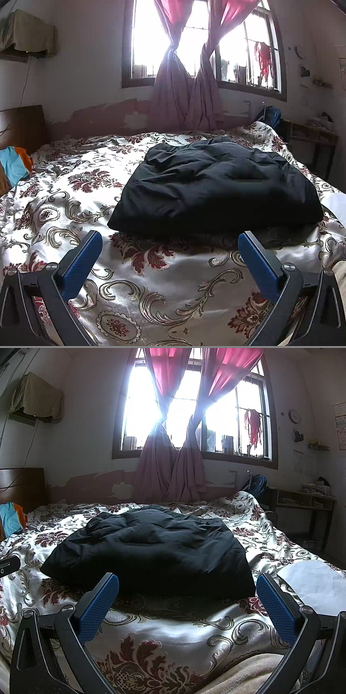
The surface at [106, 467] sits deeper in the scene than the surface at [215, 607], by one hundred fifteen centimetres.
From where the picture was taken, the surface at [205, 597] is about twenty-nine centimetres away.
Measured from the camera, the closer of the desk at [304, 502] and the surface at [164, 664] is the surface at [164, 664].
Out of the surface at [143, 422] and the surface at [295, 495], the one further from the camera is the surface at [143, 422].
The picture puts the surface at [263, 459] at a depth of one hundred forty-seven centimetres.
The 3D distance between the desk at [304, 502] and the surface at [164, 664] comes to one hundred seventy-one centimetres.
